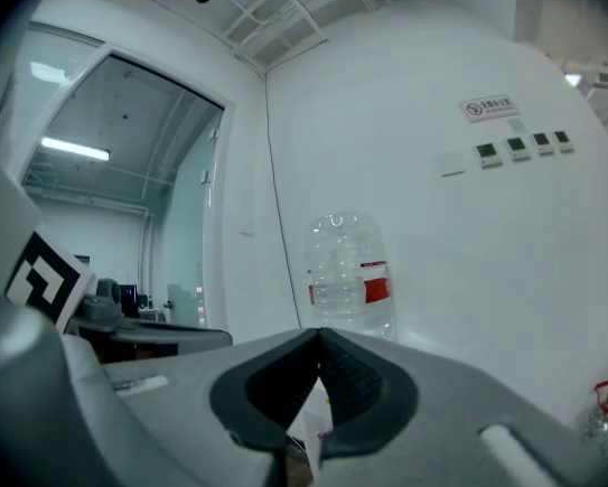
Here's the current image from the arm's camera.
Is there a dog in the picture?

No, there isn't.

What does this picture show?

A gripper with dark fingers is in front of a white wall, with a large clear plastic bottle beyond it and a glass door to the left.

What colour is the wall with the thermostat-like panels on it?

The wall is white.

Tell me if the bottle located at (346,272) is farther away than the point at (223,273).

no

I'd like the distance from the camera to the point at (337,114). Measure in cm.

75.5 centimeters

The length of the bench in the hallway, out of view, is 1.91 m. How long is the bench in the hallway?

1.91 m

